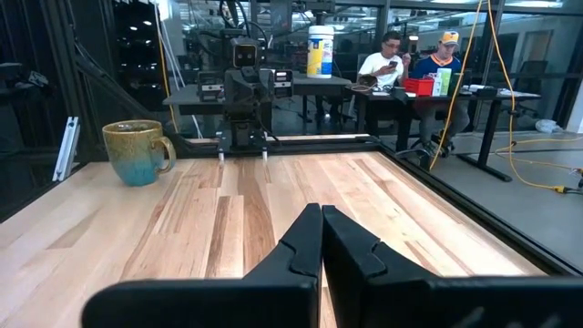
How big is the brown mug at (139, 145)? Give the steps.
True size ≈ 13.2 cm
Opposite edges: (133, 120), (149, 183)
Apparent size = sqrt((149 - 133)^2 + (183 - 120)^2) = 65 px
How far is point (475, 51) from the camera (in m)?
3.621
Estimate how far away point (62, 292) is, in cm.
31.2
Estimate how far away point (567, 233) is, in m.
1.981
